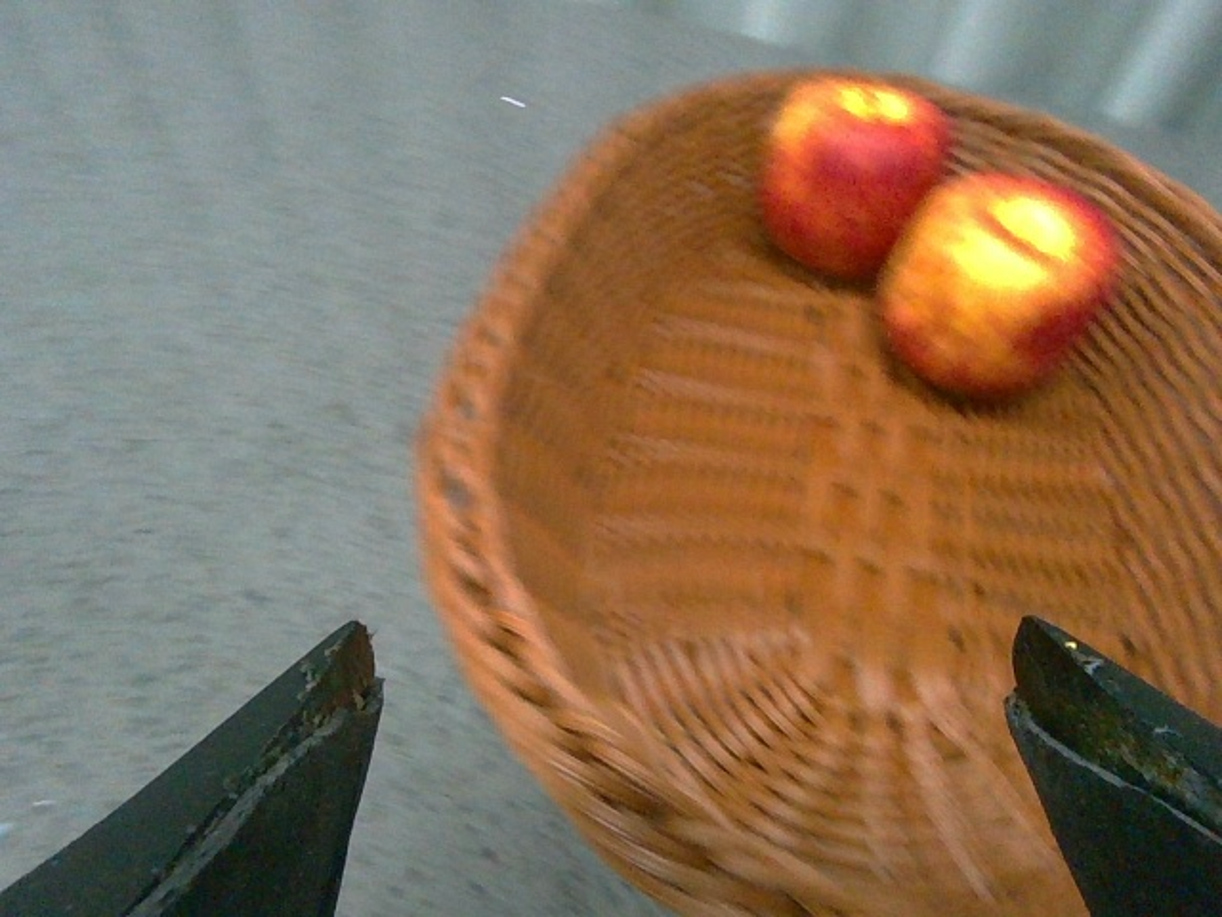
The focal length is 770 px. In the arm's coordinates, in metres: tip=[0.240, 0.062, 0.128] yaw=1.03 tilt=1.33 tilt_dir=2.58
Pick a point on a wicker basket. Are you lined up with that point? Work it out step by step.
Wicker basket: pixel (736, 568)
Spot straight below the gripper: (641, 756)
Error right in the image: about 0.039 m
Error up in the image: about 0.090 m
Image right, in the arm's axes = (cos(yaw), sin(yaw)) = (cos(1.03), sin(1.03)) = (0.515, 0.857)
Image up, in the arm's axes = (-sin(yaw), cos(yaw)) = (-0.857, 0.515)
Move = error right * image right + error up * image up = 0.039 * (0.515, 0.857) + 0.090 * (-0.857, 0.515) = (-0.057, 0.080) m
New position = tip + move = (0.240, 0.062) + (-0.057, 0.080) = (0.183, 0.142) m
Distance to move = sqrt((-0.057)^2 + 0.080^2) = 0.098 m
Lined up (within 0.02 m)? 0.098 >= 0.02, so no
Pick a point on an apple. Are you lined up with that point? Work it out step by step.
Apple: pixel (854, 148)
Spot straight below the gripper: (641, 756)
Error right in the image: about 0.081 m
Error up in the image: about 0.224 m
Image right, in the arm's axes = (cos(yaw), sin(yaw)) = (cos(1.03), sin(1.03)) = (0.515, 0.857)
Image up, in the arm's axes = (-sin(yaw), cos(yaw)) = (-0.857, 0.515)
Move = error right * image right + error up * image up = 0.081 * (0.515, 0.857) + 0.224 * (-0.857, 0.515) = (-0.150, 0.185) m
New position = tip + move = (0.240, 0.062) + (-0.150, 0.185) = (0.090, 0.247) m
Distance to move = sqrt((-0.150)^2 + 0.185^2) = 0.238 m
Lined up (within 0.02 m)? 0.238 >= 0.02, so no
